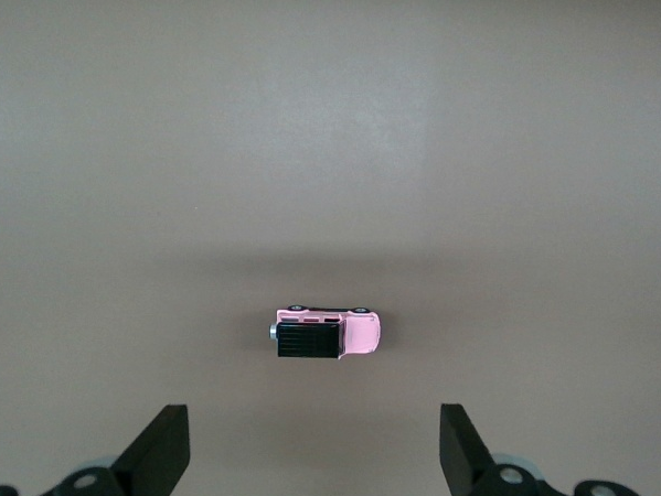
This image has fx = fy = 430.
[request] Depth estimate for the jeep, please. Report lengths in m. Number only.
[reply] 0.485
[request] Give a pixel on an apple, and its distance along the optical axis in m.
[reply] not found
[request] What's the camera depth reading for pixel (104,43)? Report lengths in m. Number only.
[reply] 0.491
